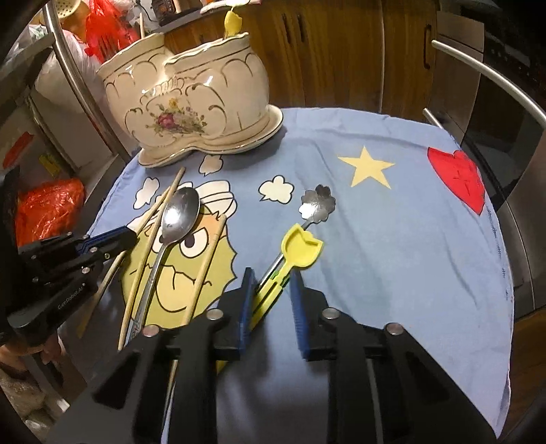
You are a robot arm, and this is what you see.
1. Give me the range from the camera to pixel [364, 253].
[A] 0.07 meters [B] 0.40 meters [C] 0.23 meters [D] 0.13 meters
D
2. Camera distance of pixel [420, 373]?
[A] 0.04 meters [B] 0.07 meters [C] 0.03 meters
A
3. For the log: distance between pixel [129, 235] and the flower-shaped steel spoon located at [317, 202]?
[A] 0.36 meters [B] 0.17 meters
B
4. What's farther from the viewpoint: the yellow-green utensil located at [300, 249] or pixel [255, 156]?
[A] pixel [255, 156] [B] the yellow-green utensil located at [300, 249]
A
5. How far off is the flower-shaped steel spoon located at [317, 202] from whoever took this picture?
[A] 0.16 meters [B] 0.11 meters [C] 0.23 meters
A
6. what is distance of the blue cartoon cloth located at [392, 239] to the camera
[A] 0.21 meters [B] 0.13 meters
B
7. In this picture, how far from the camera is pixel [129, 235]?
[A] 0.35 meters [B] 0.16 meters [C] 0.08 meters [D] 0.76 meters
B
